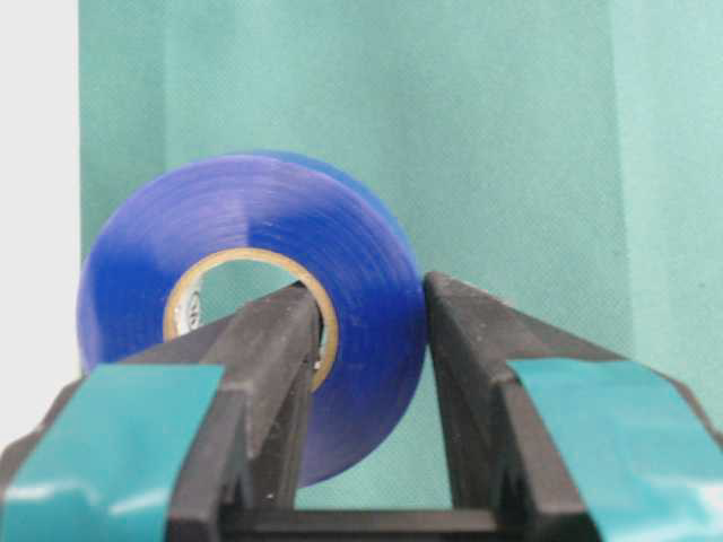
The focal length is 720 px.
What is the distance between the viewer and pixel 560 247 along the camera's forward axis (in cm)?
22.4

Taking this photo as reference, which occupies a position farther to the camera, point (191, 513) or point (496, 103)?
point (496, 103)

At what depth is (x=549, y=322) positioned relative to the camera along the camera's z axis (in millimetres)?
222

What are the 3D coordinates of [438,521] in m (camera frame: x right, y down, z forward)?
(0.009, 0.025, 0.071)

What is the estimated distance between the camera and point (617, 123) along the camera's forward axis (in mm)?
229

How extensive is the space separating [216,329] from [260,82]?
14.4 centimetres

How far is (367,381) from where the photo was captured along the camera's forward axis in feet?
0.489

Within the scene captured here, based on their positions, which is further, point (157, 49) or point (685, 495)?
point (157, 49)

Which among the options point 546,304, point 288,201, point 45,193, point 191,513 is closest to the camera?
point 191,513

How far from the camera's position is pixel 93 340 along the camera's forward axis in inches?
5.78

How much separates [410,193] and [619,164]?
6.7 centimetres

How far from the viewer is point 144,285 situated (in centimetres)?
14.4

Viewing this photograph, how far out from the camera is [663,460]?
0.222ft

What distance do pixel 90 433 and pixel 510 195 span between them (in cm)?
17.7

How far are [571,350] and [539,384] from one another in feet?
0.052

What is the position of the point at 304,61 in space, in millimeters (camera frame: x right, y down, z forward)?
(-15, -67, 233)

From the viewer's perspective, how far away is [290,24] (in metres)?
0.235

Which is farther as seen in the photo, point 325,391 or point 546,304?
point 546,304

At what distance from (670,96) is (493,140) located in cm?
5.9

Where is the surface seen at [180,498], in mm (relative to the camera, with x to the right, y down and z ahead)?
(-15, 21, 64)

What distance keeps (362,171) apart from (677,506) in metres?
0.176

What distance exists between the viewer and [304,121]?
0.758 feet

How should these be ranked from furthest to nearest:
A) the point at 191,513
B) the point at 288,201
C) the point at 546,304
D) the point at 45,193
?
the point at 546,304, the point at 45,193, the point at 288,201, the point at 191,513
